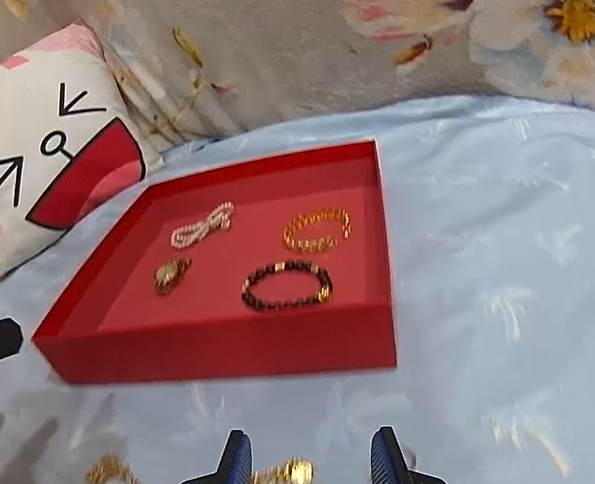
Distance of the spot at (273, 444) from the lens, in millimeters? roughly 205 mm
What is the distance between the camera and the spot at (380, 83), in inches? roughly 20.3 in
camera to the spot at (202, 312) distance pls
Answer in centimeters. roughly 31.6 cm
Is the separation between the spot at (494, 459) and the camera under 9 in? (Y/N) Y
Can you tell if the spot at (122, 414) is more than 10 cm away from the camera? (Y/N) Y
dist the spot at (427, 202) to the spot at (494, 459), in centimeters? roughly 24.8 cm
